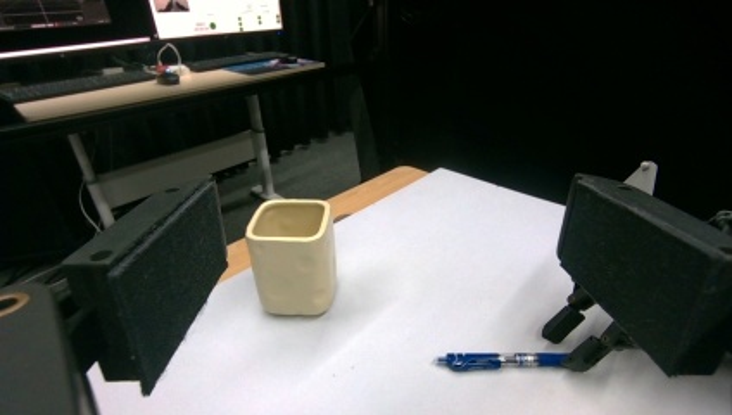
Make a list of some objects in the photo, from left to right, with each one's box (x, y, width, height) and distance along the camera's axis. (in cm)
- black keyboard: [0, 71, 155, 33], 110.5 cm
- black keyboard: [185, 52, 105, 21], 146.1 cm
- cream ceramic cup: [245, 199, 92, 116], 36.3 cm
- blue pen: [435, 353, 133, 19], 35.2 cm

